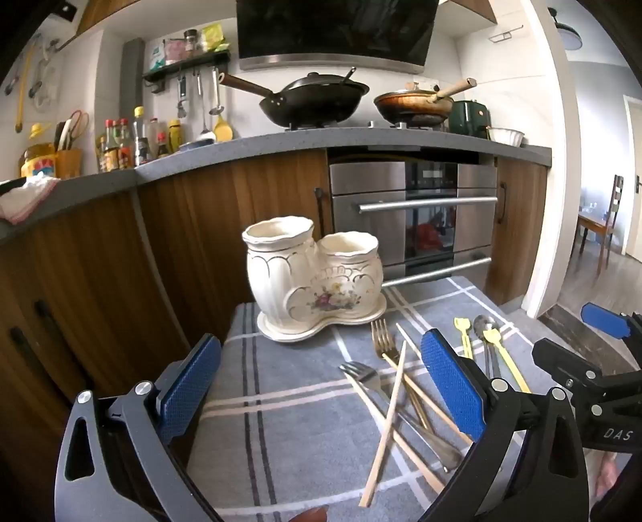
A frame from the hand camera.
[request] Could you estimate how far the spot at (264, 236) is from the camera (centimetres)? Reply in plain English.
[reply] The range from the camera to the spot at (264, 236) is 31.3 centimetres.
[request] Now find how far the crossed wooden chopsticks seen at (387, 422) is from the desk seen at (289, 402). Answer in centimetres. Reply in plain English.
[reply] The distance separating the desk seen at (289, 402) and the crossed wooden chopsticks seen at (387, 422) is roughly 10.7 centimetres.
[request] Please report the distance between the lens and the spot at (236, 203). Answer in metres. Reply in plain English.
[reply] Measured from the camera, the spot at (236, 203) is 0.531 metres away.
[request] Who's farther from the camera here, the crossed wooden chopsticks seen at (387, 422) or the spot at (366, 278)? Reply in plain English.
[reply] Between the crossed wooden chopsticks seen at (387, 422) and the spot at (366, 278), the more distant from the lens is the spot at (366, 278).
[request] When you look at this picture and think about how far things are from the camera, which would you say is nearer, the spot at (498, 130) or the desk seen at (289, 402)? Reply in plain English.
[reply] Between the spot at (498, 130) and the desk seen at (289, 402), the one closer to the camera is the desk seen at (289, 402).
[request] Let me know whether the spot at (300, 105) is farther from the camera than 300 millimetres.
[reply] Yes
